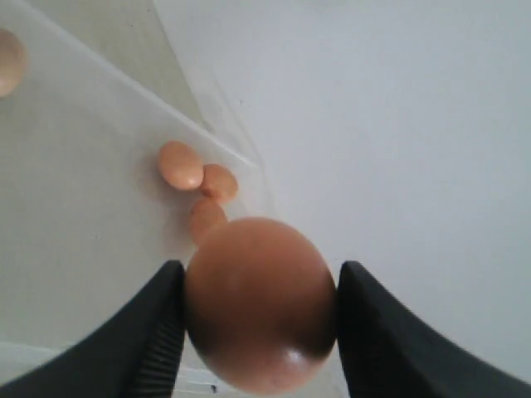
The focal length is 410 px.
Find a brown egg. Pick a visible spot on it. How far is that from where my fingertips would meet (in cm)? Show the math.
Where the fingertips would meet: at (262, 290), depth ≈ 12.0 cm
Brown egg: at (260, 289), depth ≈ 9.8 cm
Ahead = object depth - fingertip depth = 9.8 - 12.0 = -2.2 cm
Right of the fingertips ≈ 0.0 cm
Down from the fingertips ≈ -0.6 cm
Straight-line distance = √(ahead² + right² + down²) = √((-2.2)² + 0.0² + (-0.6)²) = 2.3 cm
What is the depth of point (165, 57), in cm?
53.0
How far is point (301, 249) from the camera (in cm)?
10.9
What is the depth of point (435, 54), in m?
0.379
